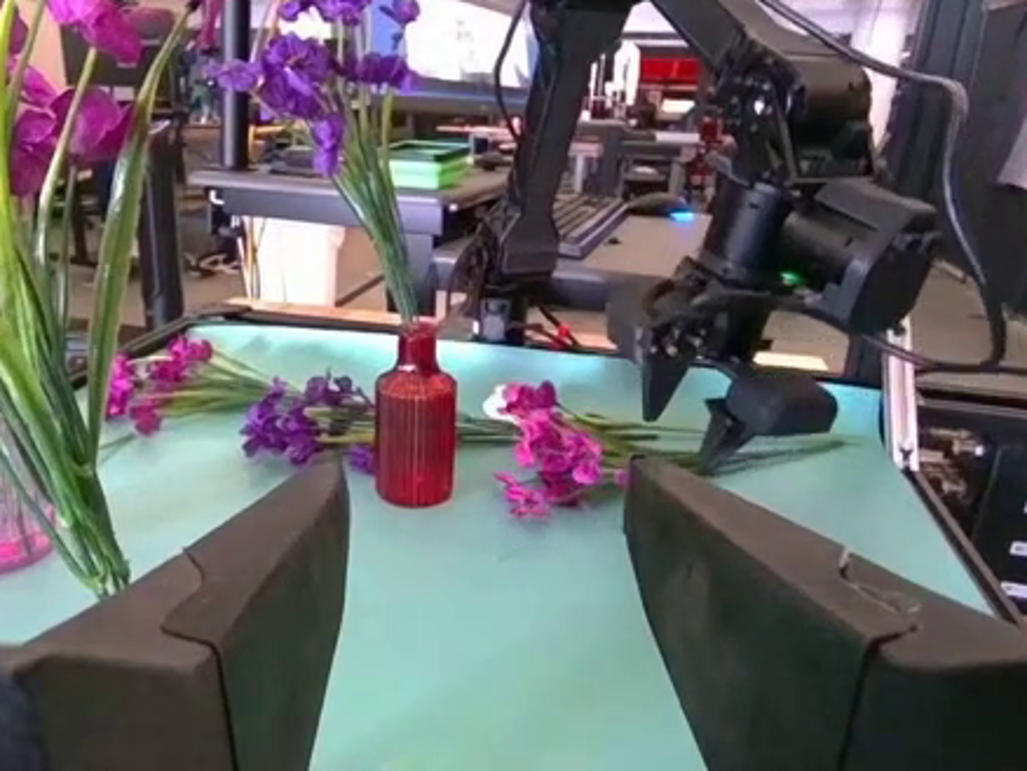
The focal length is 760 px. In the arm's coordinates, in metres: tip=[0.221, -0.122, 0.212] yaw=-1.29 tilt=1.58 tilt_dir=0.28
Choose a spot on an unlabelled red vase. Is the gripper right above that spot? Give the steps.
Unlabelled red vase: pixel (413, 387)
Where the gripper would land: below the picture
Offset right in the picture ≈ -0.007 m
Offset up in the picture ≈ 0.390 m
Picture right, in the arm's axes = (cos(yaw), sin(yaw)) = (cos(-1.29), sin(-1.29)) = (0.277, -0.961)
Picture up, in the arm's axes = (-sin(yaw), cos(yaw)) = (0.961, 0.277)
Move = offset right * picture right + offset up * picture up = -0.007 * (0.277, -0.961) + 0.390 * (0.961, 0.277) = (0.373, 0.115) m
Target = tip + move = (0.221, -0.122) + (0.373, 0.115) = (0.594, -0.007) m
Length of the move = sqrt(0.373^2 + 0.115^2) = 0.390 m
Lined up (within 0.02 m)? 0.390 >= 0.02, so no
